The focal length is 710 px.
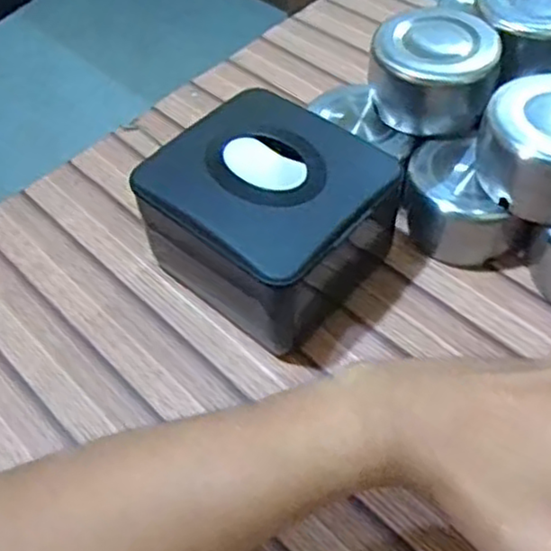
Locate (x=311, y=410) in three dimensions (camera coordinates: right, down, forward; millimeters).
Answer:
(16, 58, 317)

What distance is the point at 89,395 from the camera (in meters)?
0.423

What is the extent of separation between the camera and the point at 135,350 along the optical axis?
442mm

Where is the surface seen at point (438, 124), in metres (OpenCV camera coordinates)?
(0.108, -0.101, 0.465)

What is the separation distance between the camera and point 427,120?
46.2cm

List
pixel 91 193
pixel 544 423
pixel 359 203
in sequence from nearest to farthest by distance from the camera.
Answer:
pixel 544 423
pixel 359 203
pixel 91 193

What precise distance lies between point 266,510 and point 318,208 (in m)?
0.154

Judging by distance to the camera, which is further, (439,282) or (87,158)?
(87,158)

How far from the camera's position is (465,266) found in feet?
1.516

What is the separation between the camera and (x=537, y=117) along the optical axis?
15.76 inches

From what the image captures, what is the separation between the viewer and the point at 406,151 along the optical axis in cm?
46.6

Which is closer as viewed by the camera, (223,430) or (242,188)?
(223,430)

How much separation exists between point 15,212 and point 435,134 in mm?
303

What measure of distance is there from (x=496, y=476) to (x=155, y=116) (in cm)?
40.7

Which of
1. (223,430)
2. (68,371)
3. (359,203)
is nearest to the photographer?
(223,430)

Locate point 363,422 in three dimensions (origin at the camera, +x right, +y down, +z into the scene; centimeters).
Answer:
(3.6, 6.1, 30.6)

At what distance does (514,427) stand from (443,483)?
0.036 m

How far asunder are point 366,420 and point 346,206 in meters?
0.125

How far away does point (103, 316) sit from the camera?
1.495 feet

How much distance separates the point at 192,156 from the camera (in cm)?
40.7

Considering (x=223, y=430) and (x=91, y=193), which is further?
(x=91, y=193)

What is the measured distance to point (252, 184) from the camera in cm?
39.1

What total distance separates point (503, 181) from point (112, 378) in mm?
261
